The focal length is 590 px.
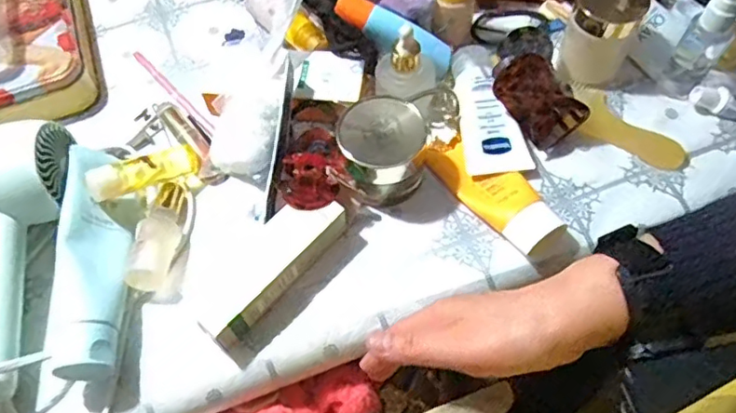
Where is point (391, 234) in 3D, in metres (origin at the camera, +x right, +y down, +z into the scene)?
(0.018, 0.022, 0.454)

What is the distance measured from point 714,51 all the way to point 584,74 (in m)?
0.096

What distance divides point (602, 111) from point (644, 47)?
0.255 feet

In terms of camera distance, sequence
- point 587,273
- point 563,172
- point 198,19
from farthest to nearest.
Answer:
point 198,19 → point 563,172 → point 587,273

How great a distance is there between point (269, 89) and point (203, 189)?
0.096m

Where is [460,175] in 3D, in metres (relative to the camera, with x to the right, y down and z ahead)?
(0.073, -0.025, 0.464)

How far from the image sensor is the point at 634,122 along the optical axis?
486mm

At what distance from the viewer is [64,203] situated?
16.30 inches

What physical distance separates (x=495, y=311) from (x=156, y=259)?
241mm

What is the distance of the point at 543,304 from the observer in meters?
0.315

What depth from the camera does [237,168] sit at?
0.441 m

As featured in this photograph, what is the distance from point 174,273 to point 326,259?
115 mm

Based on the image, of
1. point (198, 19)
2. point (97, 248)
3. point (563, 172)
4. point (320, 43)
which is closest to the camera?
point (97, 248)

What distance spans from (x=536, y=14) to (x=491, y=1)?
0.044 m

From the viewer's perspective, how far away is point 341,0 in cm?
49.0

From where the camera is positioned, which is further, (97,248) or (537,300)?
(97,248)

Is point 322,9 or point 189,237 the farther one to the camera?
point 322,9

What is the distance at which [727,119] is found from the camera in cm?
48.1

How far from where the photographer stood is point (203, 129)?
1.628ft

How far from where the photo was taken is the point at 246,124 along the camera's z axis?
45.4 cm

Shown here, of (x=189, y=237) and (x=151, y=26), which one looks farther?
(x=151, y=26)

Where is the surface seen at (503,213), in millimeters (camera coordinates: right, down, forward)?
(102, 5, 441)

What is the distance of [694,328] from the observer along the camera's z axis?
312 millimetres
